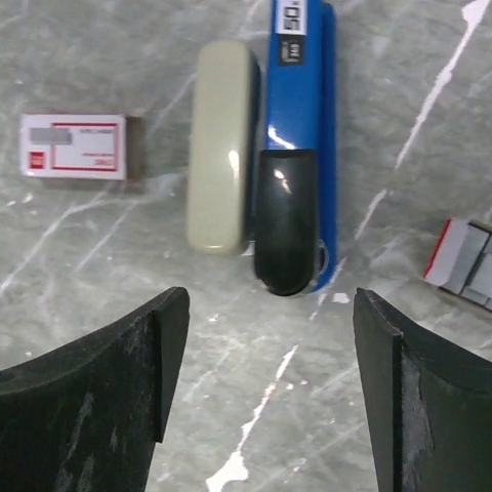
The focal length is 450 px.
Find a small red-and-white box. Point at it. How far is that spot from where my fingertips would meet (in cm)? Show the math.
Where the fingertips would meet: pixel (269, 299), depth ≈ 14.9 cm
Small red-and-white box: pixel (72, 144), depth ≈ 25.4 cm
Ahead = object depth - fingertip depth = 25.4 - 14.9 = 10.5 cm
Right of the fingertips ≈ -11.7 cm
Down from the fingertips ≈ -7.6 cm
Distance = sqrt(ahead^2 + right^2 + down^2) = sqrt(10.5^2 + (-11.7)^2 + (-7.6)^2) = 17.5 cm
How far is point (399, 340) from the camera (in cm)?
9.5
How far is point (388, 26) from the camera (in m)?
0.230
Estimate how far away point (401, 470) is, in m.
0.088
